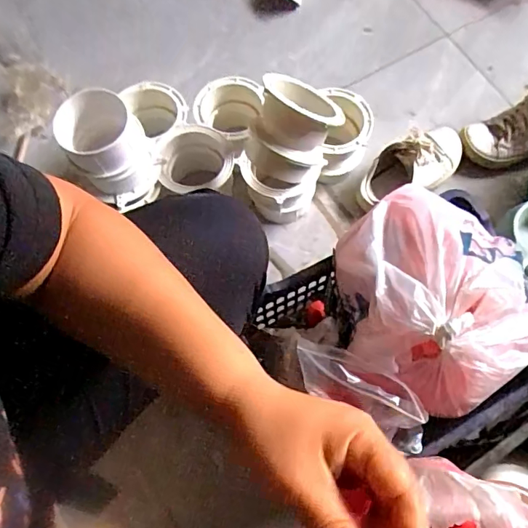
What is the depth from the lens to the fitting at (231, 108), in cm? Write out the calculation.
Edge pixels: (192, 105), (261, 105)
Physical span across the view ≈ 13.2 cm
Span in the image = 261 - 192 = 69 px
Focal length ≈ 470 px
Depth = focal length · physical span / span in the image = 470 · 13.2 / 69 = 89.9 cm
